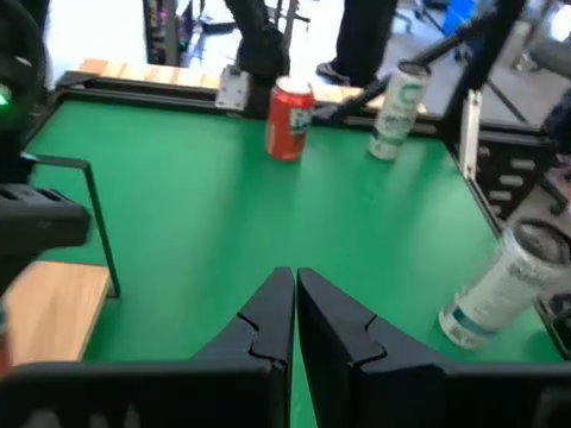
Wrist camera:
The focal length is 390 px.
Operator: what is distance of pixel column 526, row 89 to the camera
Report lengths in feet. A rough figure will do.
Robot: About 10 feet.
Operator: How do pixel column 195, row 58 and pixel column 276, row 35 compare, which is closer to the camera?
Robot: It looks like pixel column 276, row 35 is nearer.
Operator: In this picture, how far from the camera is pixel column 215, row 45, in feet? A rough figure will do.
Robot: 9 feet.
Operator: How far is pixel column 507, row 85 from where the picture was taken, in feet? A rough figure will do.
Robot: Roughly 10 feet from the viewpoint.
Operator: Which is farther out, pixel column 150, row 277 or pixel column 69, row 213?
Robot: Pixel column 150, row 277, it's more distant.
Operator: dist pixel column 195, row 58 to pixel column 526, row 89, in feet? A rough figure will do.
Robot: roughly 8 feet
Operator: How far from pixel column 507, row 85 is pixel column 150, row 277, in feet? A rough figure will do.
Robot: roughly 11 feet
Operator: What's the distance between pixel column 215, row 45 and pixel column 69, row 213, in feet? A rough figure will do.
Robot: Around 9 feet.
